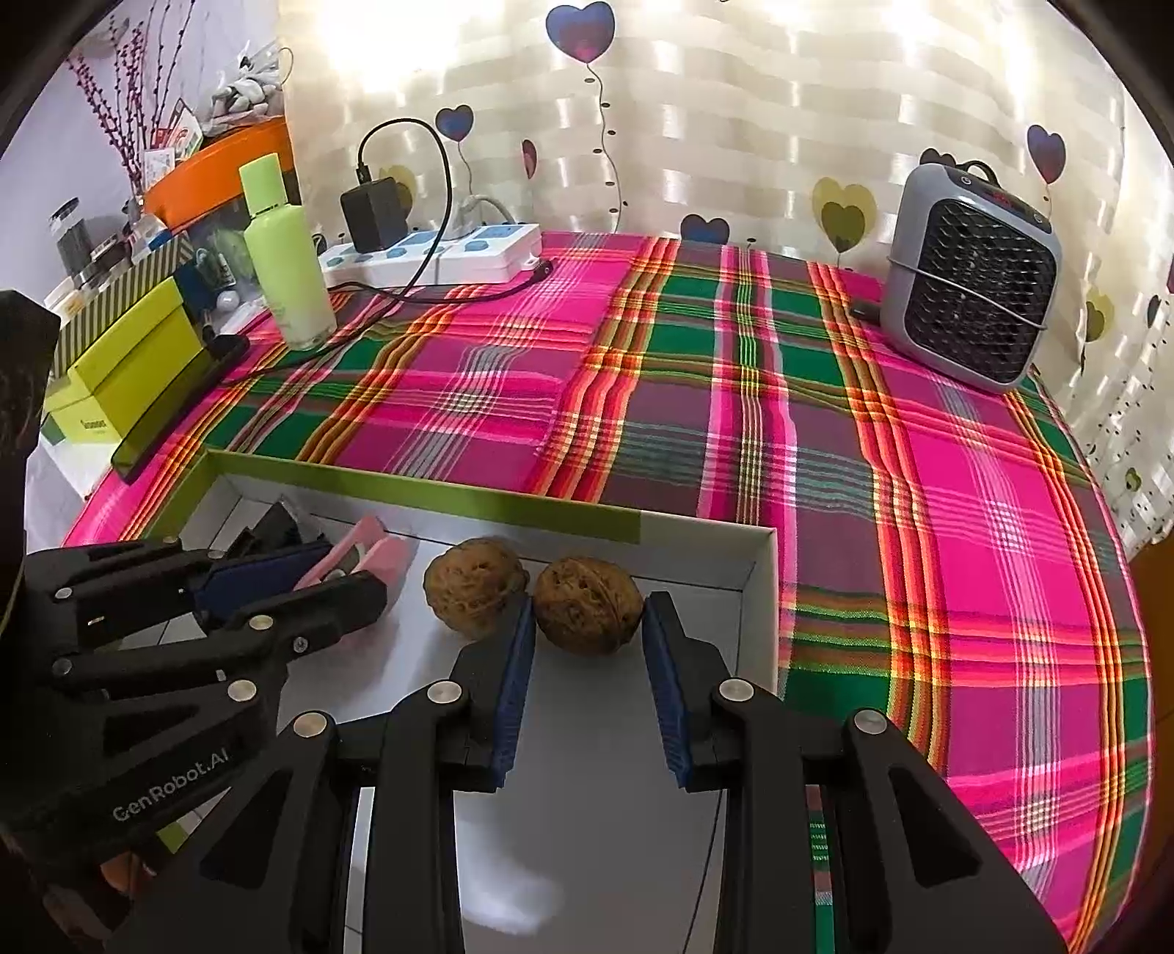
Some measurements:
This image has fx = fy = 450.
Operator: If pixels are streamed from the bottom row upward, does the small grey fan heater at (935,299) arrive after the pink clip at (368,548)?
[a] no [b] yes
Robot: [b]
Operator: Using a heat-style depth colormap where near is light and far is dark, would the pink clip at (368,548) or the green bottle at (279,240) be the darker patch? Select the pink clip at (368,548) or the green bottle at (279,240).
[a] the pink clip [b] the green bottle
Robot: [b]
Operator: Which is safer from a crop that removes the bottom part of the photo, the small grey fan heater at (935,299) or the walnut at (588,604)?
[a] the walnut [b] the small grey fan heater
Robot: [b]
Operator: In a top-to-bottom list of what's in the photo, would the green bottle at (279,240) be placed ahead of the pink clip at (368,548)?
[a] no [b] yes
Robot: [b]
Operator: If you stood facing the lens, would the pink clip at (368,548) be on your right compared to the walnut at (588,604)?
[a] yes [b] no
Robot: [a]
